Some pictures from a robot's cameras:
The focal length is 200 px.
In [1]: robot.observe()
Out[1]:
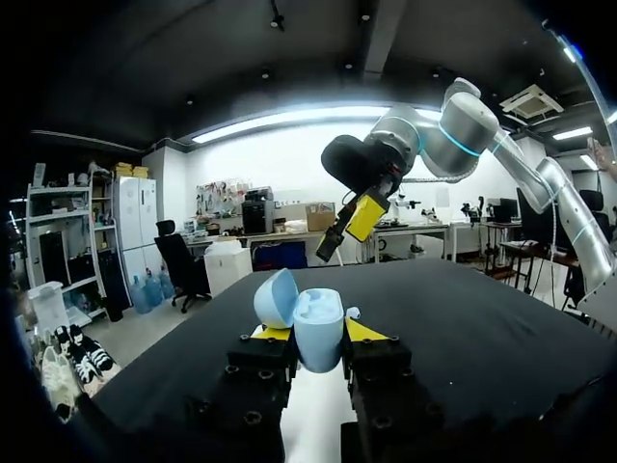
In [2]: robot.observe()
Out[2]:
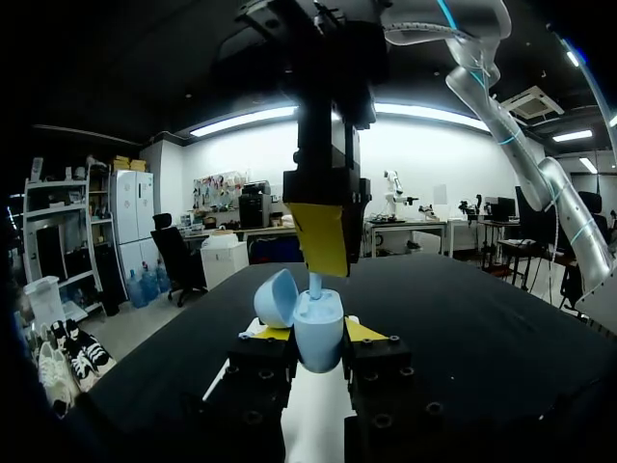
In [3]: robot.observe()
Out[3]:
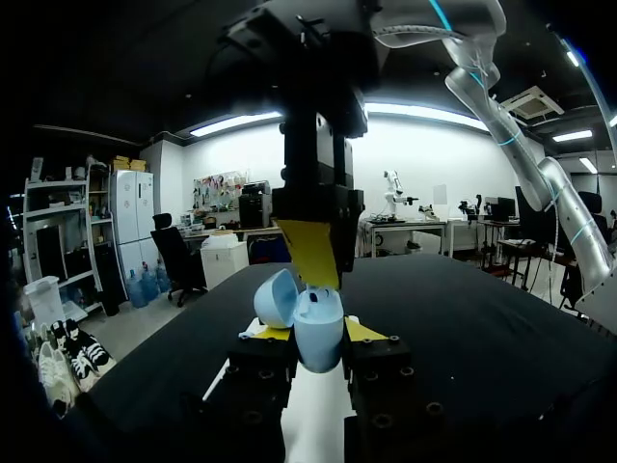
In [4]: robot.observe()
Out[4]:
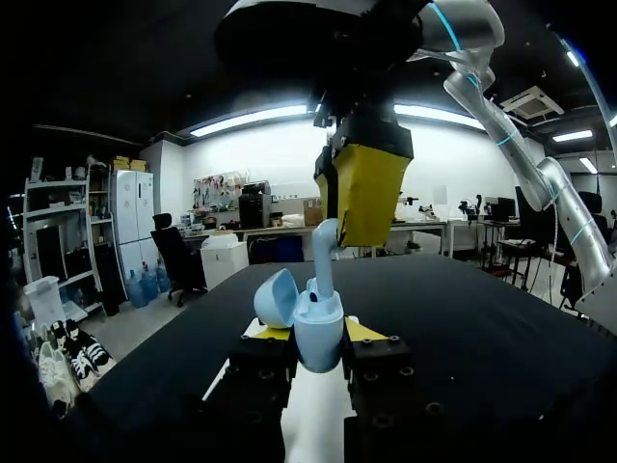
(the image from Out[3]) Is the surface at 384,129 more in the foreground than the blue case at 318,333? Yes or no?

No

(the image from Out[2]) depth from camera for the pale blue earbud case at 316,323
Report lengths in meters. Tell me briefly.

The pale blue earbud case at 316,323 sits about 0.09 m away.

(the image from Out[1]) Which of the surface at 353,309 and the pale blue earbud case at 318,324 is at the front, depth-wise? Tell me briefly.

That would be the pale blue earbud case at 318,324.

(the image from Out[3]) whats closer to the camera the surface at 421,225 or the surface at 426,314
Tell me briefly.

The surface at 426,314 is the nearer one.

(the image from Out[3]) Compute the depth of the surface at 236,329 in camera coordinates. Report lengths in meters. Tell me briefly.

Estimated at 0.27 m.

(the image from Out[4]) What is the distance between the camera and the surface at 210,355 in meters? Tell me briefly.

Looks like 0.20 m.

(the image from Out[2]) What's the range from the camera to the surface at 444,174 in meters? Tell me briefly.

Roughly 2.86 m from the viewpoint.

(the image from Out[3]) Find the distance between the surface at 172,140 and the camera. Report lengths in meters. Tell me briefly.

Approximately 2.65 m.

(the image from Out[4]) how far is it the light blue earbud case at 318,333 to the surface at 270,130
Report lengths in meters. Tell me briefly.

3.56 m

